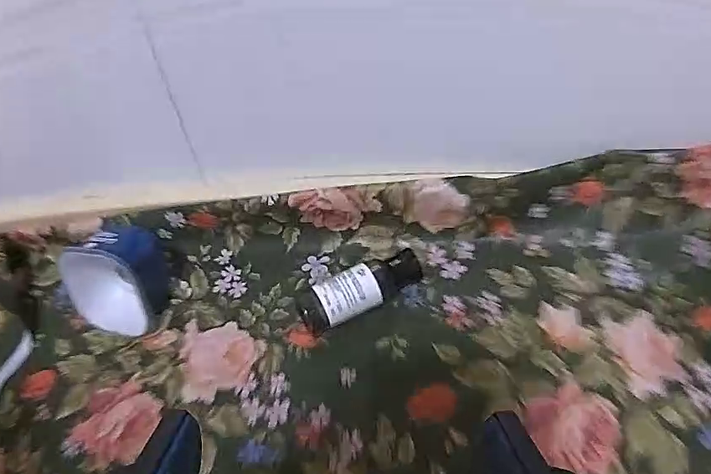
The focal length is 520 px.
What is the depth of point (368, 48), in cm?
26.8
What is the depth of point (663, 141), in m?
0.277
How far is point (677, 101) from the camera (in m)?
0.253
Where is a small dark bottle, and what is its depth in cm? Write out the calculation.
Position in the image: (325, 303)
Edge pixels: (301, 316), (418, 259)
Size in the image = √((418 − 301)² + (316 − 259)²) = 130 px
True size ≈ 7.8 cm
Depth = focal length × true size ÷ size in the image = 520 × 7.8 ÷ 130 = 31.2 cm
